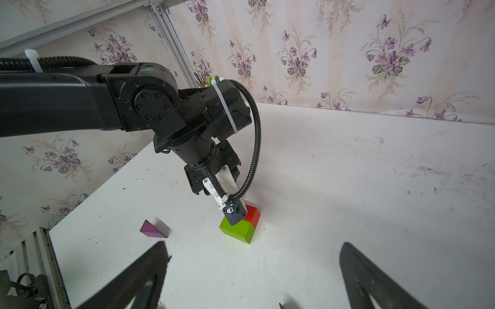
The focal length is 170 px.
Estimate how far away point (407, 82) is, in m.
0.43
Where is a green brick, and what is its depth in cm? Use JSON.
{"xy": [241, 231], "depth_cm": 32.6}
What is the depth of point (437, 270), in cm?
24.1
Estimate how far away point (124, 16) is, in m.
0.61
